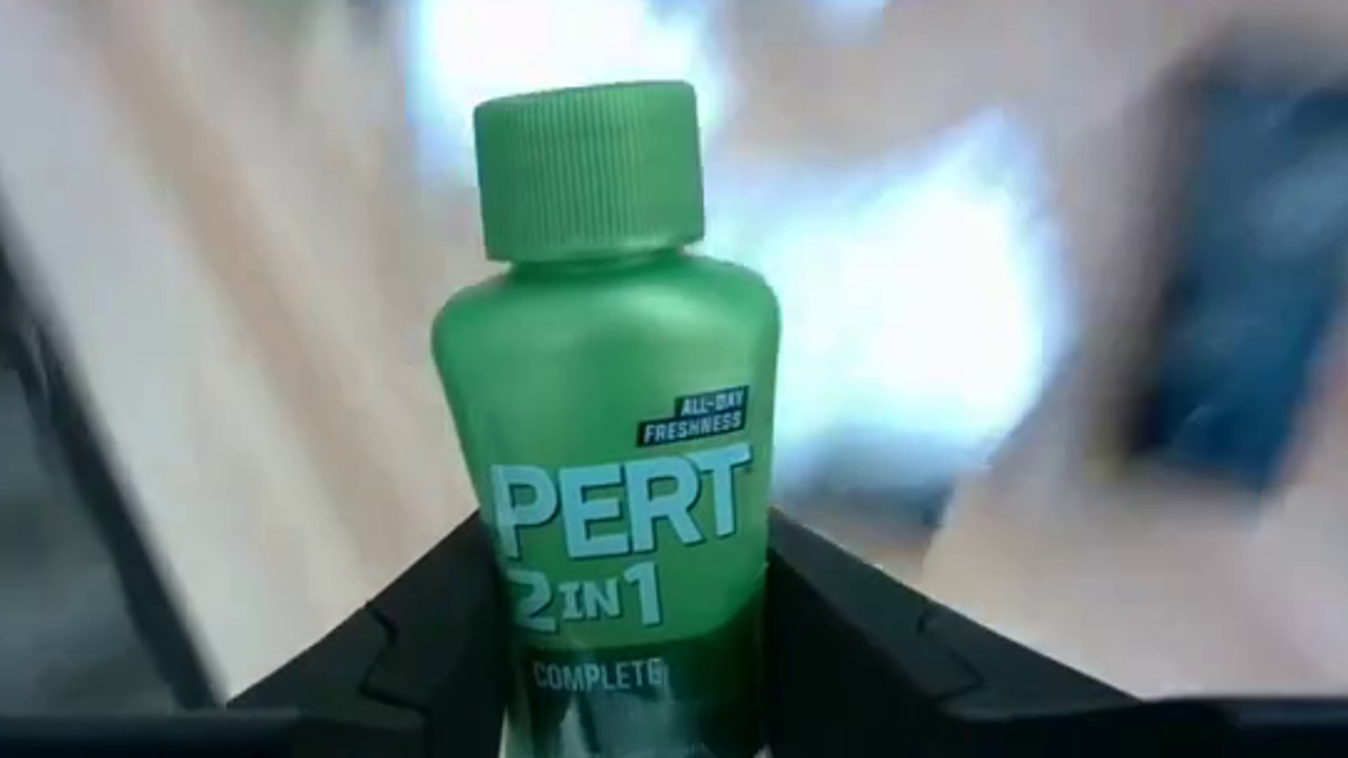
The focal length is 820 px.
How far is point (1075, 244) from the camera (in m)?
0.197
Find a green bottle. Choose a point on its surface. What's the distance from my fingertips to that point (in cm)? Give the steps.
Where the fingertips would meet: at (639, 549), depth ≈ 10.9 cm
Green bottle: at (605, 349), depth ≈ 7.3 cm
Forward = object depth - fingertip depth = 7.3 - 10.9 = -3.6 cm
Right of the fingertips ≈ -0.7 cm
Down from the fingertips ≈ -2.4 cm
Total distance = sqrt(forward^2 + right^2 + down^2) = sqrt((-3.6)^2 + (-0.7)^2 + (-2.4)^2) = 4.4 cm
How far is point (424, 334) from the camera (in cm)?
25.4
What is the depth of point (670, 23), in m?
0.230
